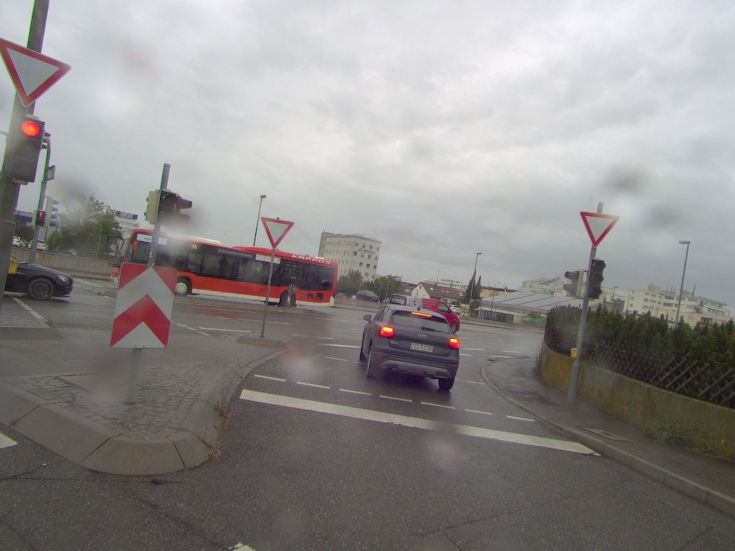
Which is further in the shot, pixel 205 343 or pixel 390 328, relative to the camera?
pixel 205 343

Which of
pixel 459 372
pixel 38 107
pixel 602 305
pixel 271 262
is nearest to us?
pixel 38 107

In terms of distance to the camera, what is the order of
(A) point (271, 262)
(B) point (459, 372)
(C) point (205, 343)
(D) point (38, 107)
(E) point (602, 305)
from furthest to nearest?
(A) point (271, 262) > (E) point (602, 305) > (C) point (205, 343) > (B) point (459, 372) > (D) point (38, 107)

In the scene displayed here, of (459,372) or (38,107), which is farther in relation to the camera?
(459,372)

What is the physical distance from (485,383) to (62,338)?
896cm

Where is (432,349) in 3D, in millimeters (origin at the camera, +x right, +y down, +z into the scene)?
(1235, 1353, 8487)

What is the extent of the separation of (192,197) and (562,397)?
9.24m

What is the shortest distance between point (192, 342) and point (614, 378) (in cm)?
883

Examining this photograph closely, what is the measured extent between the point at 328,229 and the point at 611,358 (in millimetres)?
7117

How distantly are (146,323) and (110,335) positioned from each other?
5.78 metres

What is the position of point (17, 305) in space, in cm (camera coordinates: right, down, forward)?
(-861, 72, 1155)

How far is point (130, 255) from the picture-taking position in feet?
71.2

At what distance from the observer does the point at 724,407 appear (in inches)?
257

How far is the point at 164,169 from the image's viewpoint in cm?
849

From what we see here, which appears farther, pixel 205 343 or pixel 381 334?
pixel 205 343

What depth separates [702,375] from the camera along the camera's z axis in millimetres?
6930

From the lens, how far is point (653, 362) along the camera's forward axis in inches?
320

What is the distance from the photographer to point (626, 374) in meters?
8.99

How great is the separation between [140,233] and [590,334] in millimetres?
20003

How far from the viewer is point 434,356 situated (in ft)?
27.7

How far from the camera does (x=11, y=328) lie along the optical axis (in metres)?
7.65

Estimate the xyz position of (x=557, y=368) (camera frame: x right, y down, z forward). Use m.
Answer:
(5.02, 2.35, 11.68)

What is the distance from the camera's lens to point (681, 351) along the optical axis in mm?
7378
